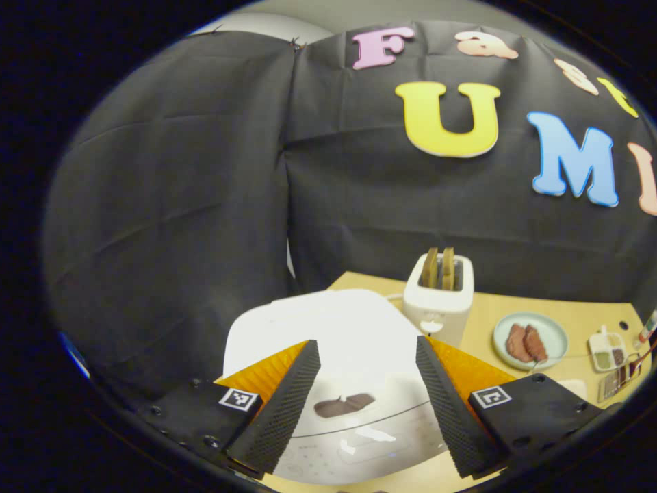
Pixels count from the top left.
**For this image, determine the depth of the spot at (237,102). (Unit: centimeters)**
Roughly 64 cm.

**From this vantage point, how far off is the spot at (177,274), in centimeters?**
I'd say 63 cm.

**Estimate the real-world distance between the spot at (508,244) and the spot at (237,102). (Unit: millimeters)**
About 1159 mm, straight-line.

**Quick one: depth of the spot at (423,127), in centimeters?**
55 cm, roughly.

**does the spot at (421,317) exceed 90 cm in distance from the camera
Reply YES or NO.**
NO

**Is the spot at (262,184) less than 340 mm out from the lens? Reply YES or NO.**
NO

